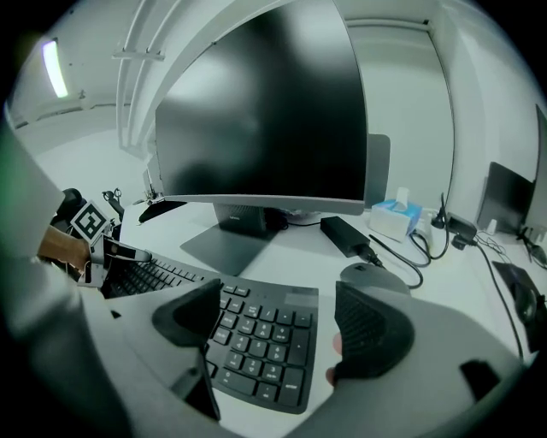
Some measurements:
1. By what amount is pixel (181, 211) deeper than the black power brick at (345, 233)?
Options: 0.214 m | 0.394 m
0.394 m
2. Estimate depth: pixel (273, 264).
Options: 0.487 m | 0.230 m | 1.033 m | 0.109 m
0.230 m
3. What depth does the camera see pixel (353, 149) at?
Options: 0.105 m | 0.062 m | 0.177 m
0.105 m
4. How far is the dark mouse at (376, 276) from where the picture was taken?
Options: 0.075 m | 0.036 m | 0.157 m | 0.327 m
0.157 m
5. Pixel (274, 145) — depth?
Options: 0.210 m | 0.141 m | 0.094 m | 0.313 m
0.141 m
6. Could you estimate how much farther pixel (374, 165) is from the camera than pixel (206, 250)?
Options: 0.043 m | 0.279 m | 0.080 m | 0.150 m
0.043 m
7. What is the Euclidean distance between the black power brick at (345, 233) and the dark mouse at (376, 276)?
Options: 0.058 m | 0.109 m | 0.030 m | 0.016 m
0.109 m
